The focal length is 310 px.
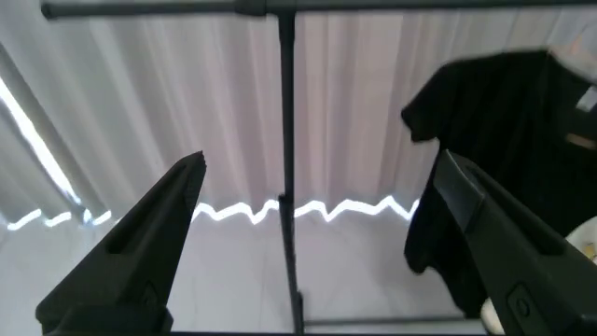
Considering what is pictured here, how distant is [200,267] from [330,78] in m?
0.974

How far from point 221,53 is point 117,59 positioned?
343 mm

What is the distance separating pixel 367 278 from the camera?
129.9 cm

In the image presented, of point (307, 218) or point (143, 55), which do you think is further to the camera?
point (307, 218)

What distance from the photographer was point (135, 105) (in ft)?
3.659

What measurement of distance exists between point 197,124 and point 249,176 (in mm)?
351

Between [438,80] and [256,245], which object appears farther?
[256,245]

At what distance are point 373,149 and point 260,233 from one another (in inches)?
26.10

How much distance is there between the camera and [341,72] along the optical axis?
3.556 feet

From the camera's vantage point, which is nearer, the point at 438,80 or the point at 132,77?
the point at 438,80

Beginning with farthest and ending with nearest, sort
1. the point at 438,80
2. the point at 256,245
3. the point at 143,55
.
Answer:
the point at 256,245
the point at 143,55
the point at 438,80

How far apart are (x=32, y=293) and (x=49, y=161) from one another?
54.3 centimetres

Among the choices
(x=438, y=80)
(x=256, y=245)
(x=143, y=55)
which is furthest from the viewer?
(x=256, y=245)

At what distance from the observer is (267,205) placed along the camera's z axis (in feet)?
5.096

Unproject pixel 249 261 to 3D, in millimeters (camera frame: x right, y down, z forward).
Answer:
(-200, 424, 1364)

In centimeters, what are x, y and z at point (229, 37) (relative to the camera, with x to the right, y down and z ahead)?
(-20.6, -42.1, 97.7)

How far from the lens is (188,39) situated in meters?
0.969

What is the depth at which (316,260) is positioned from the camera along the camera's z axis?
4.494 feet

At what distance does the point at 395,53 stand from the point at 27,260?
176.1 cm

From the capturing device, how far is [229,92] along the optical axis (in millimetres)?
1117

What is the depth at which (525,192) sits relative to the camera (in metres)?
0.621

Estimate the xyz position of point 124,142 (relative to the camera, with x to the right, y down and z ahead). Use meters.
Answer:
(-0.686, -0.104, 1.224)

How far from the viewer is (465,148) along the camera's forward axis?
0.683m
